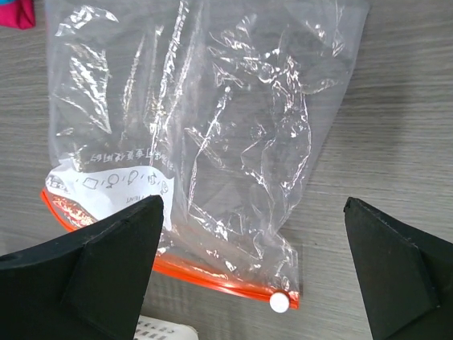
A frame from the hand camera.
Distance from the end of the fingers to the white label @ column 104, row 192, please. 15.7 centimeters
